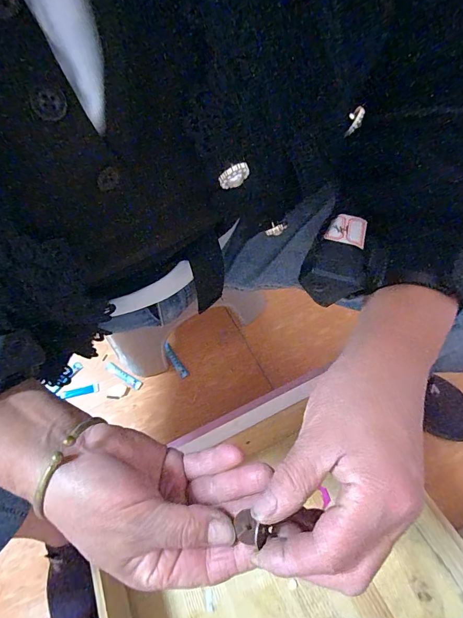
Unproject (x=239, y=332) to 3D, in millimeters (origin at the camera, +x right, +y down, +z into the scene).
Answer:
(15, 47, 714)

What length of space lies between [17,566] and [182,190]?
63.7cm

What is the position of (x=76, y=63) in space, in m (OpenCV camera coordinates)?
(-0.056, -0.088, 0.132)

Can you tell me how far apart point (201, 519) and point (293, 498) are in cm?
5.2

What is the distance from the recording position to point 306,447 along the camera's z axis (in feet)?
0.59

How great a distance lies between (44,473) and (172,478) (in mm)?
74

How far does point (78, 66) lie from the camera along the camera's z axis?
5.21 inches

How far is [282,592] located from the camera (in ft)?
1.60

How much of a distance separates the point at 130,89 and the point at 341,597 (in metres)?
0.64

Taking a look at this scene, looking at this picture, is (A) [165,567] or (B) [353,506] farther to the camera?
(A) [165,567]

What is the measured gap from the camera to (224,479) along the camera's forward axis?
216 mm

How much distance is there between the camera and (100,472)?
194mm

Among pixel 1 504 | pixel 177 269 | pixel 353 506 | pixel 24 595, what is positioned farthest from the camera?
pixel 24 595

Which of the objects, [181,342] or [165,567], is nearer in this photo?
[165,567]

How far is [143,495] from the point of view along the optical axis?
0.636 feet

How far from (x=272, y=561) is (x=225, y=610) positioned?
42.3cm

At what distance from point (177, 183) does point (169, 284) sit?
102 mm

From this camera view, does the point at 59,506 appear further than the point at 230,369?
No

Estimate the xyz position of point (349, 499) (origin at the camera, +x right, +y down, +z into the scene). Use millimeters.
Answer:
(53, 86, 162)

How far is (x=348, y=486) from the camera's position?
165 mm

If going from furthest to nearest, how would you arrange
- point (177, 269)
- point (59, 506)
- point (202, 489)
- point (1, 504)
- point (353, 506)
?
1. point (1, 504)
2. point (177, 269)
3. point (202, 489)
4. point (59, 506)
5. point (353, 506)

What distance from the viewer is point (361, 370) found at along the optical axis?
195mm

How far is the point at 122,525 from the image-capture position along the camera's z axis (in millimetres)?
182
